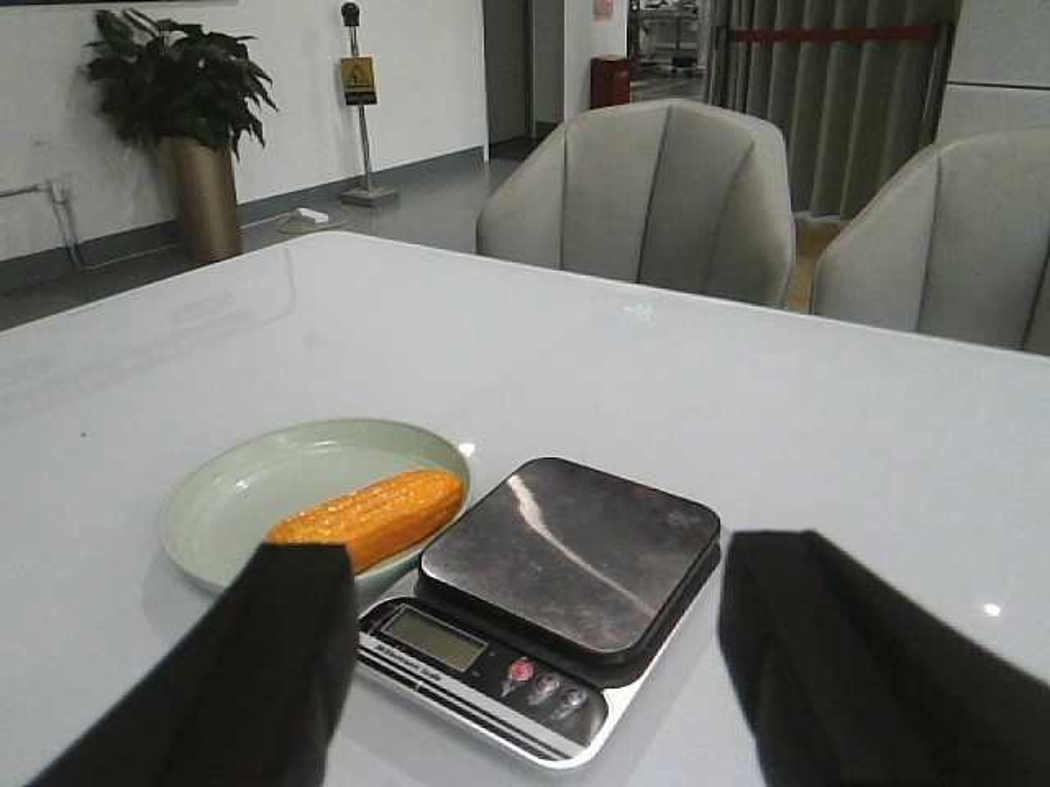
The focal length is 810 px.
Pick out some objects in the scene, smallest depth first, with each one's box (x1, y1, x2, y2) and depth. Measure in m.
digital kitchen scale: [358, 459, 720, 769]; 0.405 m
light green plate: [161, 420, 469, 607]; 0.537 m
beige chair: [812, 126, 1050, 354]; 1.017 m
beige chair: [477, 100, 794, 307]; 1.194 m

